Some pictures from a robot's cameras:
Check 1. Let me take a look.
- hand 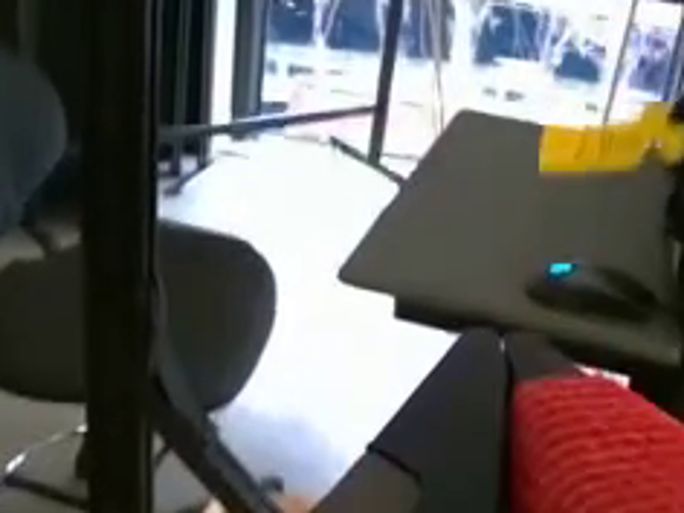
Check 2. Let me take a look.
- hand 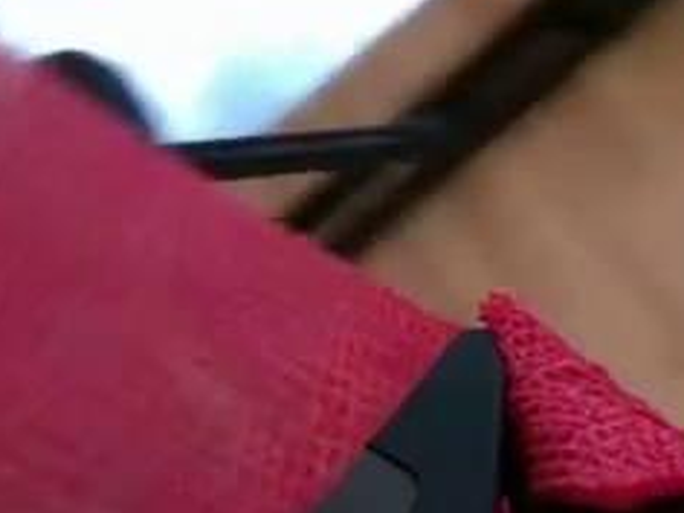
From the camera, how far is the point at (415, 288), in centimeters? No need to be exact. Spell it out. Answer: Sixty-five centimetres
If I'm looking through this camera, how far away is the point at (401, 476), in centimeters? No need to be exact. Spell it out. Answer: Seven centimetres
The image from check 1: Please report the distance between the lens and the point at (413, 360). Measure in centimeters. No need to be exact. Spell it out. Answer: Two hundred sixty-one centimetres
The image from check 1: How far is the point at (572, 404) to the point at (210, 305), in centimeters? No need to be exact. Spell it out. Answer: One hundred forty-six centimetres
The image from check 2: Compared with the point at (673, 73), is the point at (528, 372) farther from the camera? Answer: Nope
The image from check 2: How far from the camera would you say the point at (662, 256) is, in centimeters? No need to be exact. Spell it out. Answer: Fifty-four centimetres
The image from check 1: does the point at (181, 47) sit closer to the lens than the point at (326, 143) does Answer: Yep
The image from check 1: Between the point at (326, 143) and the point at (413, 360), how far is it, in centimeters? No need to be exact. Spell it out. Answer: One hundred forty-one centimetres
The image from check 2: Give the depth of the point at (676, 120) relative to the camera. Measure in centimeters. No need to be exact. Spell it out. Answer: Fifty-seven centimetres
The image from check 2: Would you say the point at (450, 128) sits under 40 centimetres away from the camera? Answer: Nope
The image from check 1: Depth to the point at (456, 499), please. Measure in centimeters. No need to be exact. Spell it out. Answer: Seven centimetres
